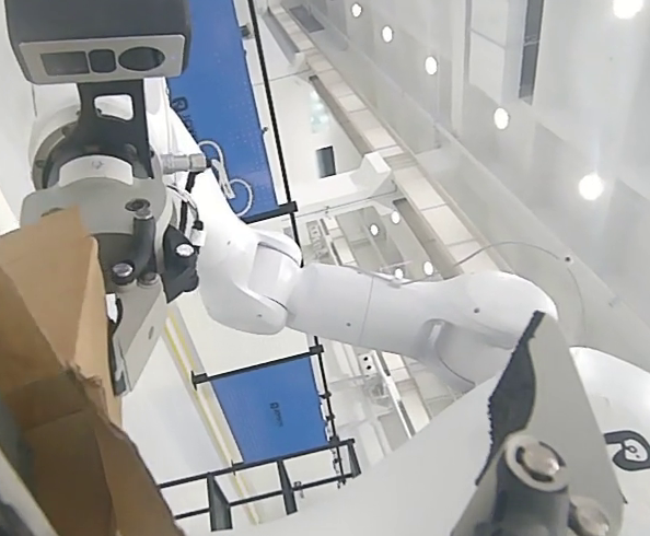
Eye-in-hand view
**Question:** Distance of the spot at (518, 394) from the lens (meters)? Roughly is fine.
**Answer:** about 0.11 meters

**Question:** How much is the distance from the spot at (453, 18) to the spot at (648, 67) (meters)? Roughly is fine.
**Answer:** about 2.30 meters

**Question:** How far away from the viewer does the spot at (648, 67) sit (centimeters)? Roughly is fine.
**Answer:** about 447 centimeters

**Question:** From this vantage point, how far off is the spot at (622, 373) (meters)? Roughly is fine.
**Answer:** about 0.45 meters

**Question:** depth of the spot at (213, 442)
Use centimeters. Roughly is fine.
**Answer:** about 449 centimeters

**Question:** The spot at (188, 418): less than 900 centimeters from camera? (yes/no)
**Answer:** yes

